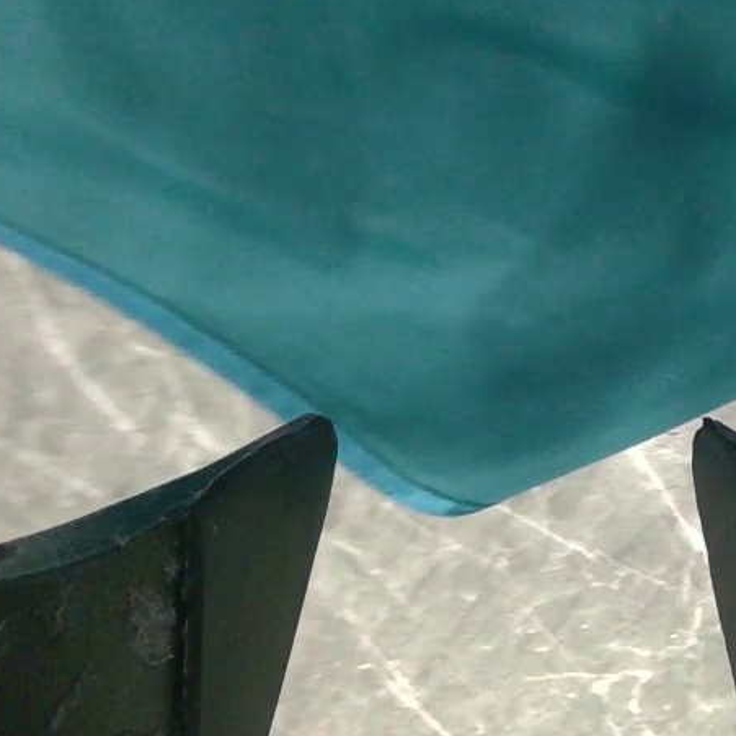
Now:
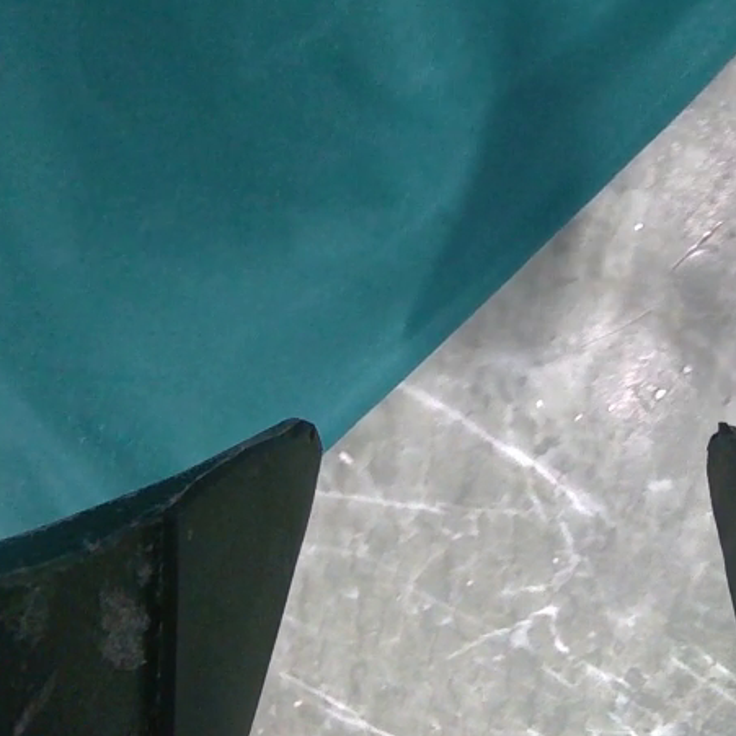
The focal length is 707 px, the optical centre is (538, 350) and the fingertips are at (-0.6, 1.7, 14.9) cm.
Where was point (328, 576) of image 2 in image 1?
[456, 574]
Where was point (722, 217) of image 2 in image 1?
out of view
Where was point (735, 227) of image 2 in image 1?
out of view
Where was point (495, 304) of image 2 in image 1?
out of view
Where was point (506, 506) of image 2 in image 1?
[657, 576]
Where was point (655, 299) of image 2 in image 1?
out of view
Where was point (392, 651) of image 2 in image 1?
[477, 656]
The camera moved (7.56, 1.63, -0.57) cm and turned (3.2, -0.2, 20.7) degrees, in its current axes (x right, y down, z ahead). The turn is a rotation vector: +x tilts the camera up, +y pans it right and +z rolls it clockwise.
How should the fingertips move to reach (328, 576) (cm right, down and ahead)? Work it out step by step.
Same point in image 1: (456, 574)
Lens distortion: small
Without the rotation = (456, 574) rotated by (-3.2, 0.2, -20.7) degrees = (550, 632)
Parallax in x = 550 - 328 = 222 px
Pixels from centre = 550 - 538 = 12 px
Depth = (focal length × move right - pixels from centre × move ahead) / parallax = (707 × 7.56 - 12 × (-0.57)) / 222 = (5344.92 - (-6.84)) / 222 = 5351.76 / 222 = 24.1 cm
Right of the camera = (x - centre x) × depth / focal length = (328 - 538) × 24.1 / 707 = -7.2 cm
Down from the camera = (y - centre y) × depth / focal length = (576 - 350) × 24.1 / 707 = 7.7 cm
From the fingertips = (right, down, depth) - fingertips = (-7.2, 7.7, 24.1) - (-0.6, 1.7, 14.9) = (-6.6, 6.0, 9.2) cm
If I closed now, would that point be between the fingertips? no
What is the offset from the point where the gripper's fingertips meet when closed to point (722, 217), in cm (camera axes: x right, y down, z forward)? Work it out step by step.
Same point in image 1: out of view, so can't triangulate
Depth ≈ 19.2 cm
Right of the camera = (x - centre x) × depth / focal length = (722 - 538) × 19.2 / 707 = 5.0 cm
Down from the camera = (y - centre y) × depth / focal length = (217 - 350) × 19.2 / 707 = -3.6 cm
From the fingertips = (right, down, depth) - fingertips = (5.0, -3.6, 19.2) - (-0.6, 1.7, 14.9) = (5.6, -5.3, 4.3) cm
If I closed now, would that point be between the fingertips? no
